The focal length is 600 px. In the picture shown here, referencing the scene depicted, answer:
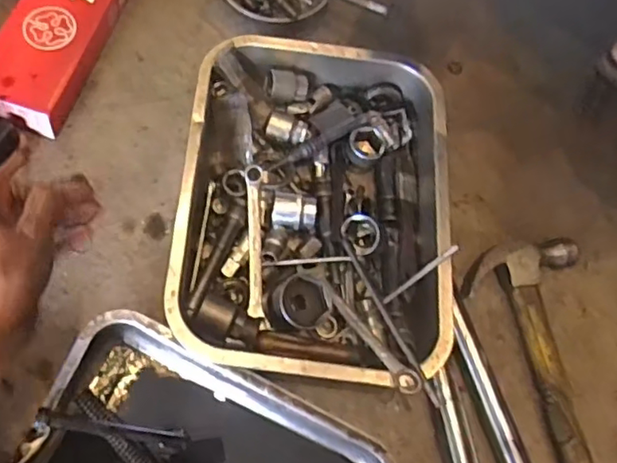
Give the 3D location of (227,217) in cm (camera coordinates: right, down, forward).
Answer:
(-8.6, -1.4, 61.6)

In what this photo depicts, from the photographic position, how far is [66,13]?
64.4cm

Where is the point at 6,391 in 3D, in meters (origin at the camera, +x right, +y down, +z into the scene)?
(-0.284, 0.151, 0.534)

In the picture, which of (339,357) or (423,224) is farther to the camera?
(423,224)

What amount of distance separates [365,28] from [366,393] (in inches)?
17.78

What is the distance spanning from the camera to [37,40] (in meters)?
0.624

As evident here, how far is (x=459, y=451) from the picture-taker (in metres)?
0.588

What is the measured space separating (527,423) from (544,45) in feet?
1.583

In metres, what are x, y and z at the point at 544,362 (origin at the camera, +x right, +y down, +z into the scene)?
(0.222, 0.125, 0.634)

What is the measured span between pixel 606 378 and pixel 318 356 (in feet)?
0.985

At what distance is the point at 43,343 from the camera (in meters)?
0.557

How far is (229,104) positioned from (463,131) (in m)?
0.295

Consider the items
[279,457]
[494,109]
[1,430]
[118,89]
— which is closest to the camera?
[1,430]

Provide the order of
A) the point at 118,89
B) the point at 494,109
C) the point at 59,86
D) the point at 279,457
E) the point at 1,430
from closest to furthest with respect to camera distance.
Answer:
1. the point at 1,430
2. the point at 59,86
3. the point at 118,89
4. the point at 494,109
5. the point at 279,457

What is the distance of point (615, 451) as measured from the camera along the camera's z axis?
0.639 meters

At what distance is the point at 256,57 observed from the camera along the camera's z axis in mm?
670

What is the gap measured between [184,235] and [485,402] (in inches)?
12.81

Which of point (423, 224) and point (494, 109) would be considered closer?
point (423, 224)

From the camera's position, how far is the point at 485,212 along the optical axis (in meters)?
0.707

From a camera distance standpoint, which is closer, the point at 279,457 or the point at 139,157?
the point at 139,157

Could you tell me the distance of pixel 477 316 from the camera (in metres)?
0.660

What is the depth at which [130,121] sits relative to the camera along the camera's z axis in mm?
668

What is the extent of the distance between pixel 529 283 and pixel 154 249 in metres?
0.386
